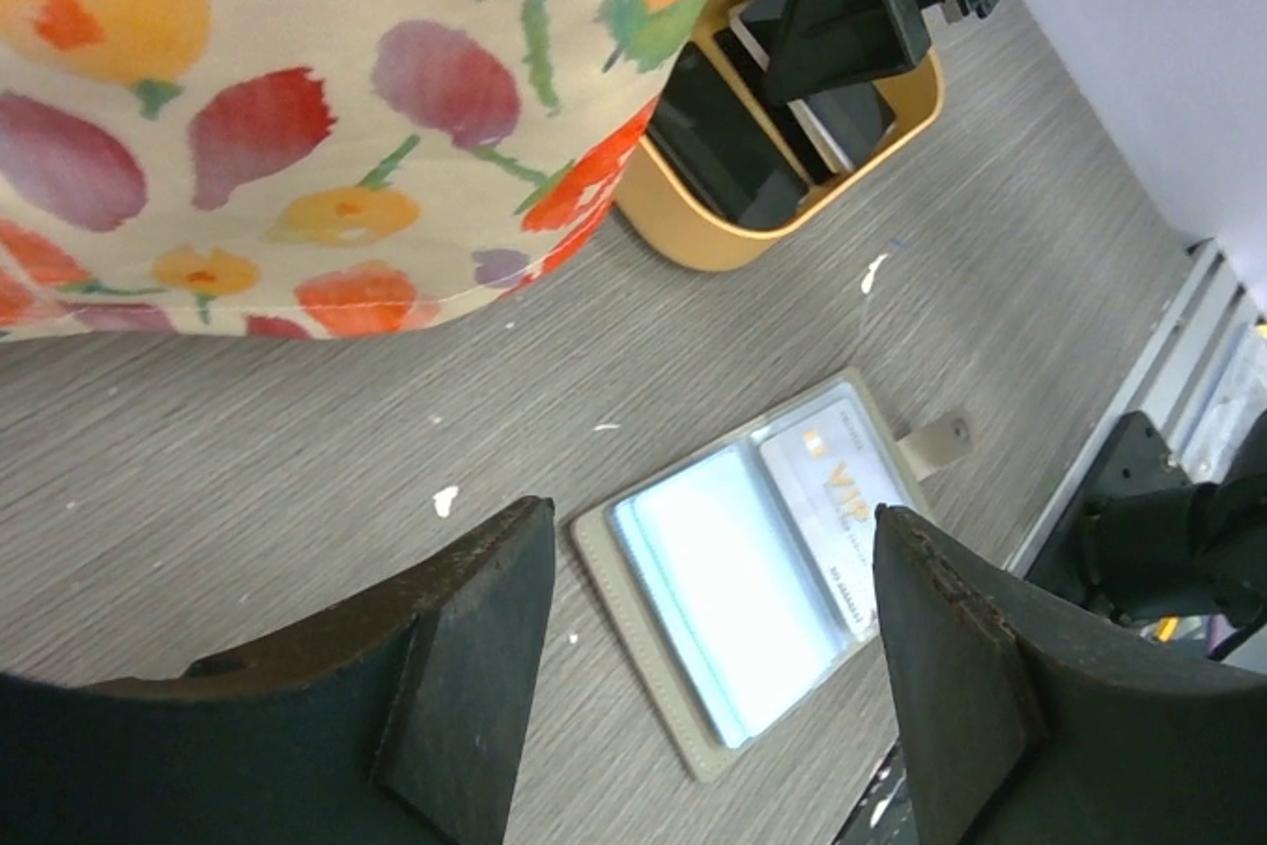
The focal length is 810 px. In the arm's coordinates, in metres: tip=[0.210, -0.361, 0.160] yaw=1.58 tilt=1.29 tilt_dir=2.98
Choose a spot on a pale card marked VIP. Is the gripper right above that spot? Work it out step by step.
Pale card marked VIP: pixel (836, 498)
Where the gripper would land: (491, 611)
Error right in the picture: about 0.134 m
Error up in the picture: about 0.055 m
Picture right, in the arm's axes = (cos(yaw), sin(yaw)) = (cos(1.58), sin(1.58)) = (-0.009, 1.000)
Picture up, in the arm's axes = (-sin(yaw), cos(yaw)) = (-1.000, -0.009)
Move = error right * picture right + error up * picture up = 0.134 * (-0.009, 1.000) + 0.055 * (-1.000, -0.009) = (-0.056, 0.134) m
Goal = tip + move = (0.210, -0.361) + (-0.056, 0.134) = (0.154, -0.227) m
Length of the move = sqrt((-0.056)^2 + 0.134^2) = 0.145 m
Lined up (within 0.02 m)? 0.145 >= 0.02, so no
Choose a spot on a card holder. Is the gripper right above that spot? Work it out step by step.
Card holder: pixel (726, 595)
Where the gripper would land: (491, 611)
Error right in the picture: about 0.080 m
Error up in the picture: about 0.010 m
Picture right, in the arm's axes = (cos(yaw), sin(yaw)) = (cos(1.58), sin(1.58)) = (-0.009, 1.000)
Picture up, in the arm's axes = (-sin(yaw), cos(yaw)) = (-1.000, -0.009)
Move = error right * picture right + error up * picture up = 0.080 * (-0.009, 1.000) + 0.010 * (-1.000, -0.009) = (-0.011, 0.080) m
Goal = tip + move = (0.210, -0.361) + (-0.011, 0.080) = (0.199, -0.281) m
Length of the move = sqrt((-0.011)^2 + 0.080^2) = 0.081 m
Lined up (within 0.02 m)? 0.081 >= 0.02, so no
